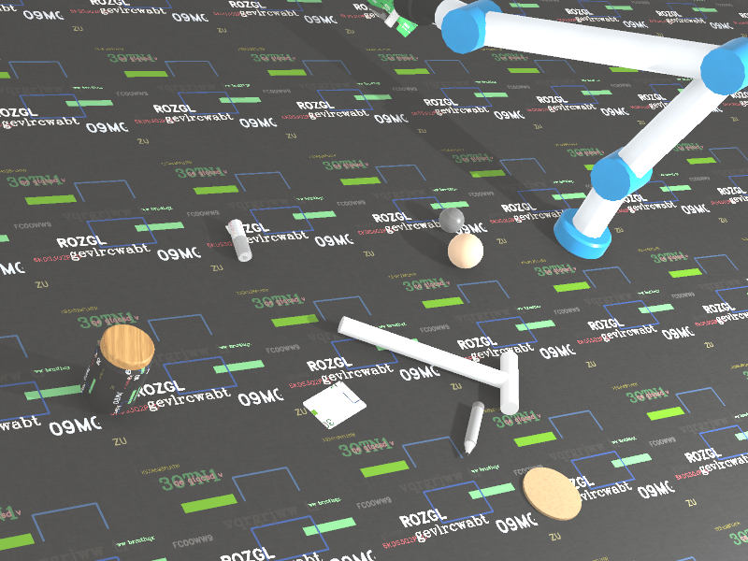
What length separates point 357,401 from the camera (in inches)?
87.19

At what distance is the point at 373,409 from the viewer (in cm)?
221.6

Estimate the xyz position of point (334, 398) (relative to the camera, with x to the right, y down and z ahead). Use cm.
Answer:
(-5.5, 16.5, 220.0)

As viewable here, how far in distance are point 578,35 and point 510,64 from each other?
569 millimetres

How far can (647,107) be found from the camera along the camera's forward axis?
3.158 meters

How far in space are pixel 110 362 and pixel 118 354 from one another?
14 millimetres

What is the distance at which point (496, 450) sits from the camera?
225.7 cm

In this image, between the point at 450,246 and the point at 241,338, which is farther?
the point at 450,246

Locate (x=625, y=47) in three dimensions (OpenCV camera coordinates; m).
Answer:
(0.393, -0.366, 2.472)

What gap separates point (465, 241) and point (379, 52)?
56.0cm

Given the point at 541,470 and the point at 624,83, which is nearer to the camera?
the point at 541,470

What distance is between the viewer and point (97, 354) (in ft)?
6.471

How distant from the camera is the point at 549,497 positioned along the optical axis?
7.292 feet

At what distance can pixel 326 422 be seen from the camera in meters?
2.161

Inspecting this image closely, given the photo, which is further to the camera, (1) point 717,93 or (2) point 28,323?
(1) point 717,93

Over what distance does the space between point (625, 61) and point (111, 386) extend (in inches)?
39.47

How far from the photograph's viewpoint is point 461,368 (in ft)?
7.632
